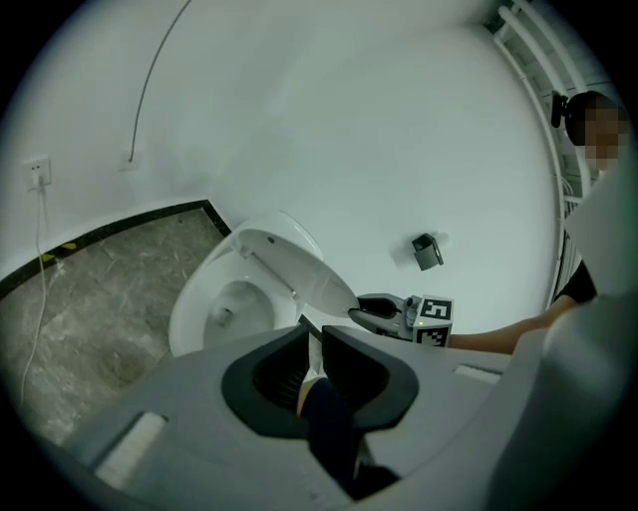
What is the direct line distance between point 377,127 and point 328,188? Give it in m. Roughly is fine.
0.42 metres.

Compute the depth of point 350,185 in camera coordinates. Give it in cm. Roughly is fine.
76 centimetres.

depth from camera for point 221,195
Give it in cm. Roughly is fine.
90 centimetres.

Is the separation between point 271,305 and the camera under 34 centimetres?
No.

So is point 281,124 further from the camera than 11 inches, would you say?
Yes.

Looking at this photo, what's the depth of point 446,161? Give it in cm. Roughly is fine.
60 centimetres.

